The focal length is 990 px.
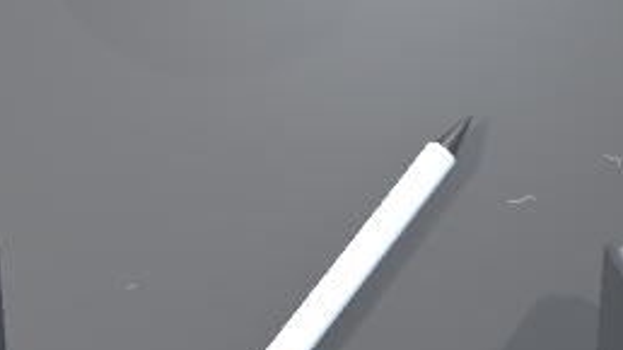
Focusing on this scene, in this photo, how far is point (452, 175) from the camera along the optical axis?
0.227 m

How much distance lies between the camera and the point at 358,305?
21.8 centimetres

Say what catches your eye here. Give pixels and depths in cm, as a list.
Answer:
- pen (303, 331): 20.8 cm

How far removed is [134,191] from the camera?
222mm

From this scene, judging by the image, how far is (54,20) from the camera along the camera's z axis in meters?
0.233

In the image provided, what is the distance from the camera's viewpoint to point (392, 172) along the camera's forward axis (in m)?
0.227

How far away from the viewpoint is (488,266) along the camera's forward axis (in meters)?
0.222

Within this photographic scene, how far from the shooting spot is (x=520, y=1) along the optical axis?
9.50 inches

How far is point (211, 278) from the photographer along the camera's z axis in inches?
8.57
